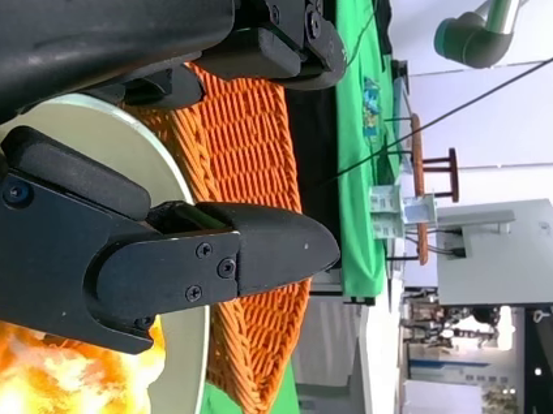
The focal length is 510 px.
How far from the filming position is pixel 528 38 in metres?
1.773

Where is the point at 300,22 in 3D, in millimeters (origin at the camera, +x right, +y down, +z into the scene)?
(6, -46, 126)

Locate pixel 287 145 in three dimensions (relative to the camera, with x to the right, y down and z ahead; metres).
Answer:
(0.009, -0.053, 0.434)

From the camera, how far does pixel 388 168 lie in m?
1.167

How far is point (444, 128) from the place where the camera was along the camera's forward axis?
1949 millimetres

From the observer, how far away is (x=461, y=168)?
1970 millimetres

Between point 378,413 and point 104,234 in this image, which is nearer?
point 104,234

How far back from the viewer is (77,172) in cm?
9.1

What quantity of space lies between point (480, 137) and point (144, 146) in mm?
1934

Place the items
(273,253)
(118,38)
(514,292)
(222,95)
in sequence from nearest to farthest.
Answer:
(118,38)
(273,253)
(222,95)
(514,292)

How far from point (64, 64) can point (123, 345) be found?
58mm

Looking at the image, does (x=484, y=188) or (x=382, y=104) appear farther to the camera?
(x=484, y=188)

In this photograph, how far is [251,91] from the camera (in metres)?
0.419

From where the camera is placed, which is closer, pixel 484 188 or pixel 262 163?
pixel 262 163

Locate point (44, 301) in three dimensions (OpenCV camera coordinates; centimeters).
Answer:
(-4.1, 1.7, 8.8)

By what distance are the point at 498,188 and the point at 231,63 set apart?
2.034 meters

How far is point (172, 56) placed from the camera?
0.081 meters

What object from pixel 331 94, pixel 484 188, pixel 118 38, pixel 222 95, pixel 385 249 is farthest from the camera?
pixel 484 188

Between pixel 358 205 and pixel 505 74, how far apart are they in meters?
1.231

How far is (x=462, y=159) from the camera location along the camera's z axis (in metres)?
1.955

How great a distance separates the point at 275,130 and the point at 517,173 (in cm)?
173.7

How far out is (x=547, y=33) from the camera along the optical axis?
1.752 metres

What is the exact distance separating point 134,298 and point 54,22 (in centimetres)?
5.3
